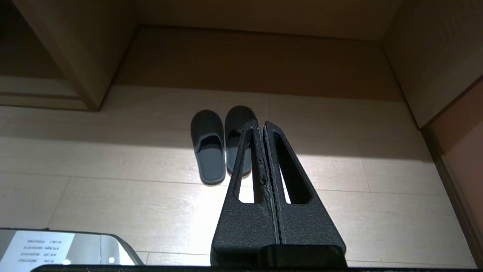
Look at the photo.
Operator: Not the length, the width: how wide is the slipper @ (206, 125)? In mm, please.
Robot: 99 mm
